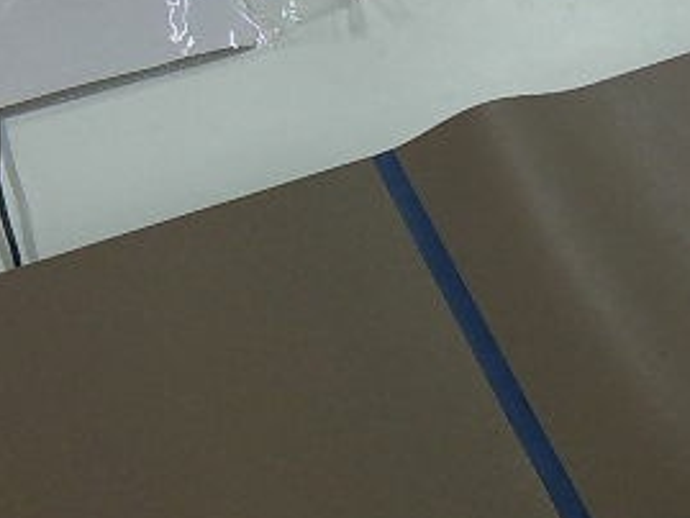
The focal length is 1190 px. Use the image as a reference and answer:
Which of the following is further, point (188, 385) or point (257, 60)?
point (257, 60)

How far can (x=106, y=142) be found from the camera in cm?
65.0

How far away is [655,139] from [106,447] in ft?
0.857

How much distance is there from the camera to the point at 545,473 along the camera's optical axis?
0.433 metres

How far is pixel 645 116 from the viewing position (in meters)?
0.521

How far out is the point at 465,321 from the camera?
46.8cm

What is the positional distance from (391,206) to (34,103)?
253 millimetres

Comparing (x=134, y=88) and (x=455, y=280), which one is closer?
(x=455, y=280)

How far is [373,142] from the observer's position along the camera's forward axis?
648mm

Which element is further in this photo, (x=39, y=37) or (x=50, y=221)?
(x=39, y=37)

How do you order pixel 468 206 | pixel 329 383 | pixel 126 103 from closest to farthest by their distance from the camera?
pixel 329 383, pixel 468 206, pixel 126 103

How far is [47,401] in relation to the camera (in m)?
0.455

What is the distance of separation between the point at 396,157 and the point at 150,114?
197mm

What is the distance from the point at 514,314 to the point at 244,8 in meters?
0.306

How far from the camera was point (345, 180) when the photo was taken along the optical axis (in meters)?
0.505

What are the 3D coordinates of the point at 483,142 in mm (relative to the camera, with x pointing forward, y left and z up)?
(512, -59, 50)

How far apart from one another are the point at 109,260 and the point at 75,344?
0.126 ft

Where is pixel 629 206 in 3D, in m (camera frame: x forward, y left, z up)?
(0.495, -0.120, 0.023)

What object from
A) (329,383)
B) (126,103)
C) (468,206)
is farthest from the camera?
(126,103)

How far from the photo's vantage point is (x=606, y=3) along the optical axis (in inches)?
27.64

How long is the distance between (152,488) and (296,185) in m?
0.140

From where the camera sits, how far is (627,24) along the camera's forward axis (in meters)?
0.693

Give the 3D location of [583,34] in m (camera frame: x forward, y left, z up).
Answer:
(0.689, -0.139, 0.131)
